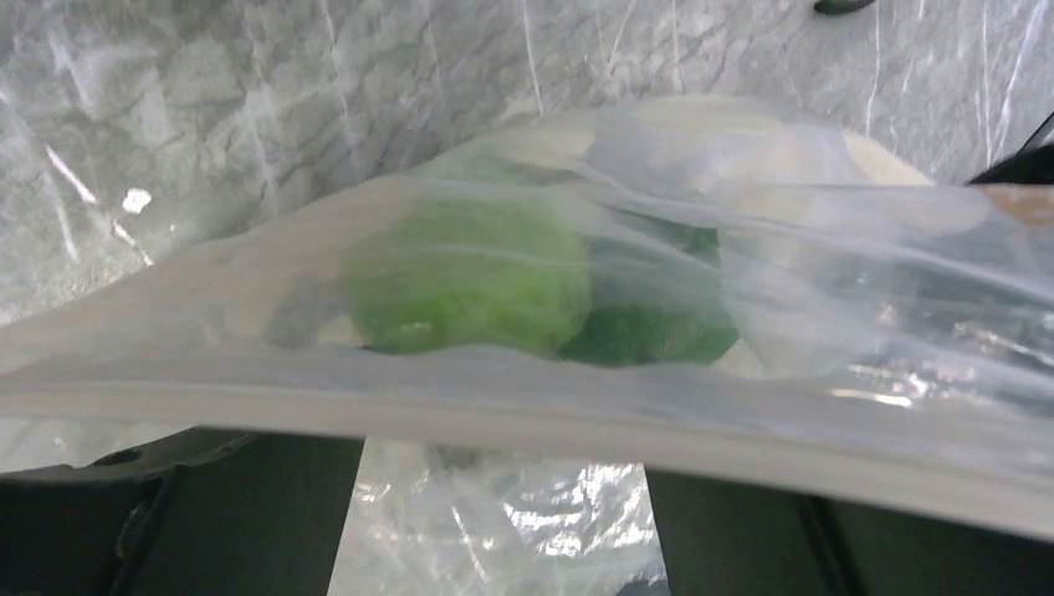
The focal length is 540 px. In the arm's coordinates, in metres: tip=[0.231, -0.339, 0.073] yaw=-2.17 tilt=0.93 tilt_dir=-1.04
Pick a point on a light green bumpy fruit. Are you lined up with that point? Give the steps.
Light green bumpy fruit: pixel (470, 276)
Going straight down, the gripper lands at: (430, 336)
Error right in the image ~ -0.002 m
Error up in the image ~ 0.024 m
Image right, in the arm's axes = (cos(yaw), sin(yaw)) = (cos(-2.17), sin(-2.17)) = (-0.564, -0.826)
Image up, in the arm's axes = (-sin(yaw), cos(yaw)) = (0.826, -0.564)
Move = error right * image right + error up * image up = -0.002 * (-0.564, -0.826) + 0.024 * (0.826, -0.564) = (0.021, -0.012) m
Goal = tip + move = (0.231, -0.339) + (0.021, -0.012) = (0.252, -0.351) m
Distance to move = sqrt(0.021**2 + (-0.012)**2) = 0.024 m
Lined up (within 0.02 m)? 0.024 >= 0.02, so no
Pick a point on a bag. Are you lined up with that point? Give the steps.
Bag: pixel (679, 255)
Going straight down, the gripper lands at: (430, 336)
Error right in the image ~ 0.081 m
Error up in the image ~ 0.031 m
Image right, in the arm's axes = (cos(yaw), sin(yaw)) = (cos(-2.17), sin(-2.17)) = (-0.564, -0.826)
Image up, in the arm's axes = (-sin(yaw), cos(yaw)) = (0.826, -0.564)
Move = error right * image right + error up * image up = 0.081 * (-0.564, -0.826) + 0.031 * (0.826, -0.564) = (-0.020, -0.084) m
Goal = tip + move = (0.231, -0.339) + (-0.020, -0.084) = (0.211, -0.423) m
Distance to move = sqrt((-0.020)**2 + (-0.084)**2) = 0.086 m
Lined up (within 0.02 m)? 0.086 >= 0.02, so no
